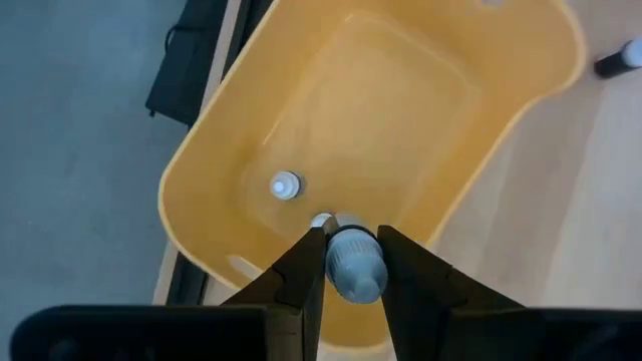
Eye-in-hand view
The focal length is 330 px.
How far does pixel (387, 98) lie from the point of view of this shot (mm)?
approximately 234 millimeters
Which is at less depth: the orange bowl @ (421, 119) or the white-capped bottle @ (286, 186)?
the white-capped bottle
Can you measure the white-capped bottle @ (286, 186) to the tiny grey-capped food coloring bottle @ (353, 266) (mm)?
approximately 122 millimeters
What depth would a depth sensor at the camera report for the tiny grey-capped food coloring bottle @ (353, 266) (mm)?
approximately 83 millimeters
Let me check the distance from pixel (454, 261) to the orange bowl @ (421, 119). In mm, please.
approximately 106 millimeters
